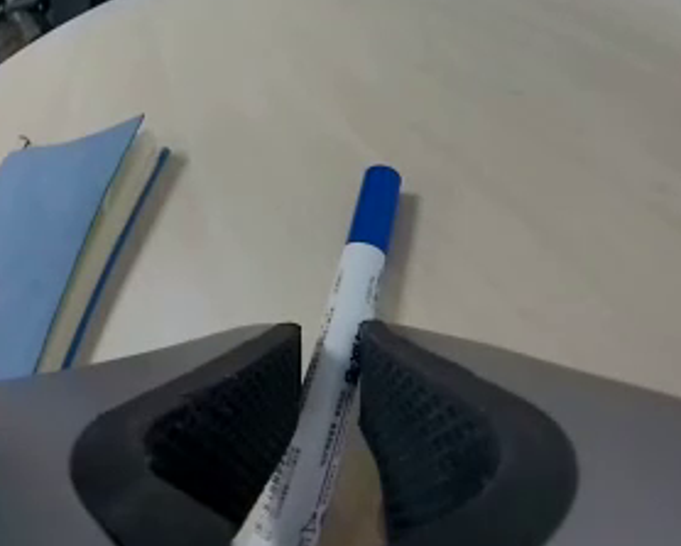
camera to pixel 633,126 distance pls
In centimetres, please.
about 17cm
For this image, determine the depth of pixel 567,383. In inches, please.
about 3in
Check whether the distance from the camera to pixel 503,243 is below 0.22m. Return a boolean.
true
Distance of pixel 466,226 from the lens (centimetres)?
about 15cm
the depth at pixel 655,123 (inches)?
about 6in
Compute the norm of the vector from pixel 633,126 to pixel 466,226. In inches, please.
about 5in
